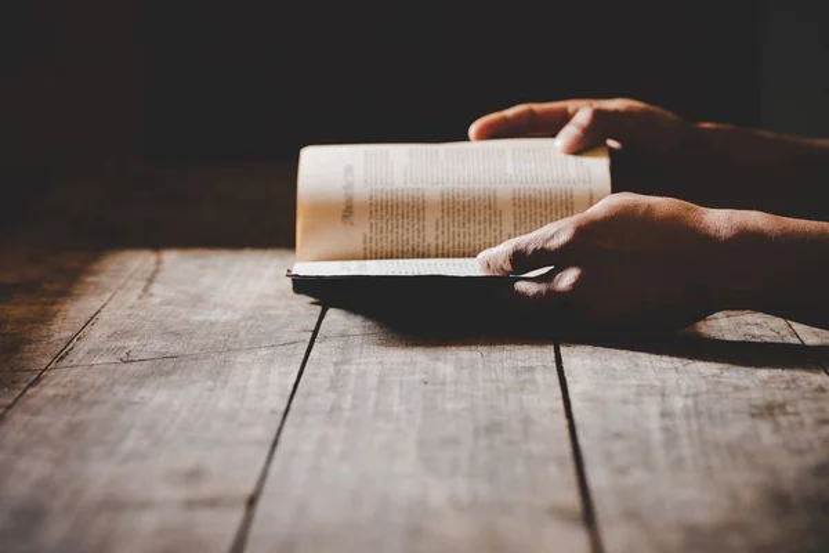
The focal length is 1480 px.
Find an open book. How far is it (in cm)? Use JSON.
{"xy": [433, 202], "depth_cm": 95.8}
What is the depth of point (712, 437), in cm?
74.5
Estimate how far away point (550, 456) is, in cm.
72.5
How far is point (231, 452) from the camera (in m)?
0.733
